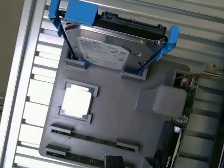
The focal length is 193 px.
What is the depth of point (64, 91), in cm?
32.6
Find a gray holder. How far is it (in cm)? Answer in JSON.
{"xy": [118, 109], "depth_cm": 32.6}
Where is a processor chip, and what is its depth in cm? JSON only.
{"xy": [77, 102], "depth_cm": 31.3}
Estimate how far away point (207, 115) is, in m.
0.327
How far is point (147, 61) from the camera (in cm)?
23.8
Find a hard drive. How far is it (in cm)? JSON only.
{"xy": [104, 50], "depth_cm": 23.1}
